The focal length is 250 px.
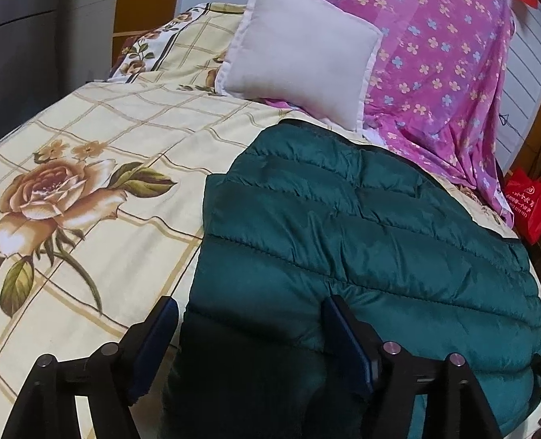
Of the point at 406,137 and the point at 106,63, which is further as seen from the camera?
the point at 106,63

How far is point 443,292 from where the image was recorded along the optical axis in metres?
0.12

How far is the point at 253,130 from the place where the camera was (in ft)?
1.29

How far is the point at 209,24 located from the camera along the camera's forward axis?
576 millimetres

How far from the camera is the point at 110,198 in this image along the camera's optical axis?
21.6cm

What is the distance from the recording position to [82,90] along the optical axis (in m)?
0.35

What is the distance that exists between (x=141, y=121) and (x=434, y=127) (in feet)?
2.99

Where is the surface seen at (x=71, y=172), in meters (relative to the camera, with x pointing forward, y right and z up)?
(0.228, -0.244, 0.064)

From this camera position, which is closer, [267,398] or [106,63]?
[267,398]

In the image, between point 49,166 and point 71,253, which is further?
point 49,166

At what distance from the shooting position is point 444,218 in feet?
0.47

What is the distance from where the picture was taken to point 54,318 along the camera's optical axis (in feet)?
0.38

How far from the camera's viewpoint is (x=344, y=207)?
14.7cm

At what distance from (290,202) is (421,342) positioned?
0.362 feet

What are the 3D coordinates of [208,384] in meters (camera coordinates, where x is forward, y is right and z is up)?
(0.082, -0.025, -0.068)

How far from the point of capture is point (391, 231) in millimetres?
135

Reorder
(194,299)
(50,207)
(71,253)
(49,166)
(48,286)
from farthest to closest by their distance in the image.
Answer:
(49,166) > (50,207) > (71,253) > (48,286) > (194,299)

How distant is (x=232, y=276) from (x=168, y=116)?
37.8cm

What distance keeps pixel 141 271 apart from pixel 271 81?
54.9cm

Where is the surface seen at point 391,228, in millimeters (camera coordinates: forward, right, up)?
(137, 74, -5)

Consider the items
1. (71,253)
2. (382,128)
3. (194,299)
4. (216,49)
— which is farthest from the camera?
(382,128)

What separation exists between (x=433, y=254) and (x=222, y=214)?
0.423ft

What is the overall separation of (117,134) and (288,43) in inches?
18.12
